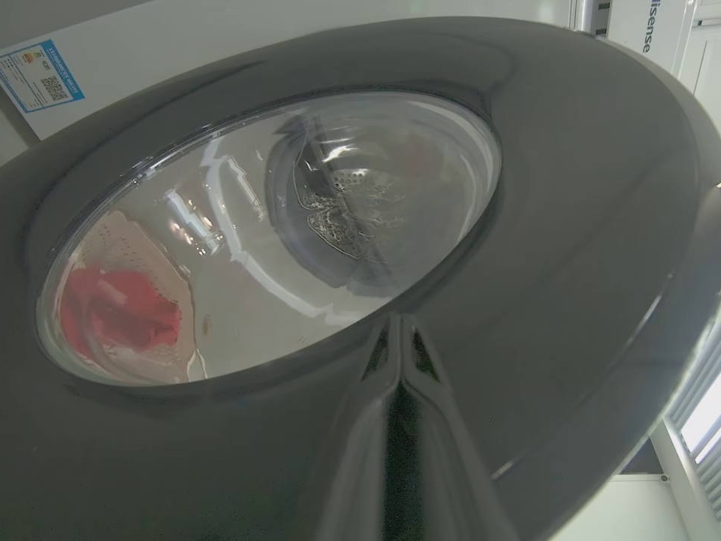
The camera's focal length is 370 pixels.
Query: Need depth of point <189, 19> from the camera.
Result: 0.365 metres
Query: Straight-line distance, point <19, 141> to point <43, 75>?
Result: 0.088 metres
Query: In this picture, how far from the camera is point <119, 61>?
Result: 0.387 metres
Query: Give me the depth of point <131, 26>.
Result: 0.374 metres
